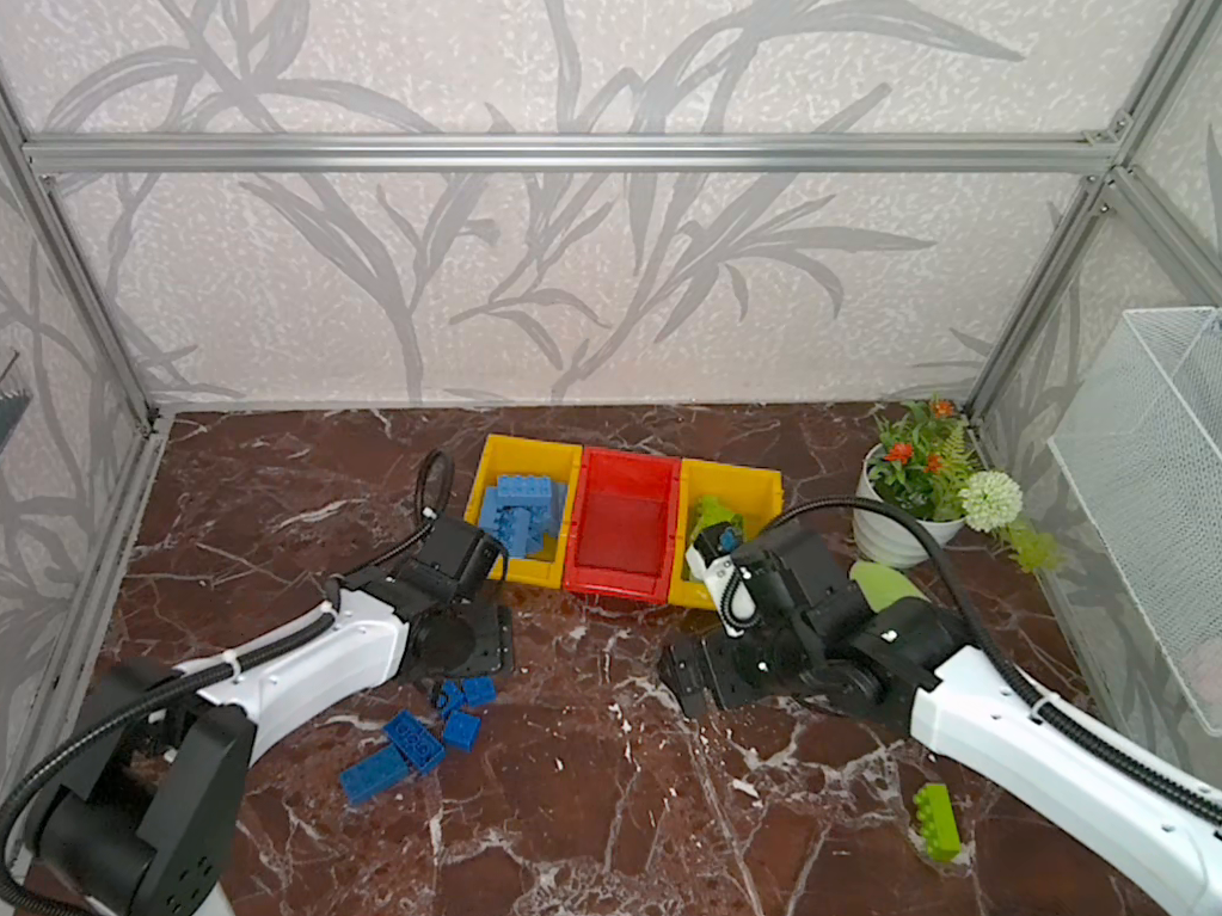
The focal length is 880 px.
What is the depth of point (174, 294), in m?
1.12
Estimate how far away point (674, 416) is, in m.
1.23
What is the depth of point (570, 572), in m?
1.01
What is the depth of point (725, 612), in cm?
71.6
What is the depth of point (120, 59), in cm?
90.0
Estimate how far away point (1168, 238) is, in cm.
87.9
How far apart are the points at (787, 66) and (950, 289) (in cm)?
39.3
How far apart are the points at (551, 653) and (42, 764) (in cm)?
62.1
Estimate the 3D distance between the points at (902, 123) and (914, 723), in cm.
70.5
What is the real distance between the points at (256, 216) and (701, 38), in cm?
53.5
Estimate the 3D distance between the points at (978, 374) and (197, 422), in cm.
109.2
